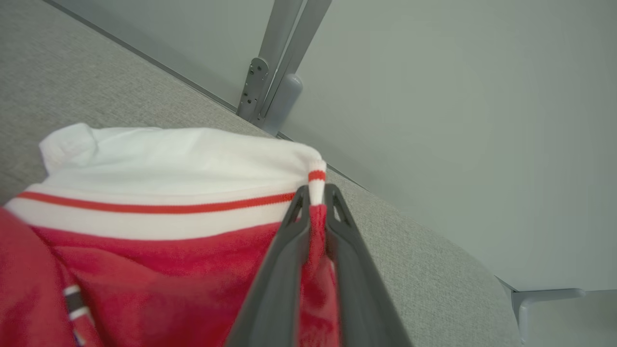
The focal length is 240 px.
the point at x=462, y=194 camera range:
0.56 meters
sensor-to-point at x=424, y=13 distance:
0.31 meters
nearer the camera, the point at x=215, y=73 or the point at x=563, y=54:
the point at x=563, y=54
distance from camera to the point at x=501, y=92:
0.36 meters
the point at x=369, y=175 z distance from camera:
0.60 meters
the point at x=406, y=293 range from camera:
0.22 meters
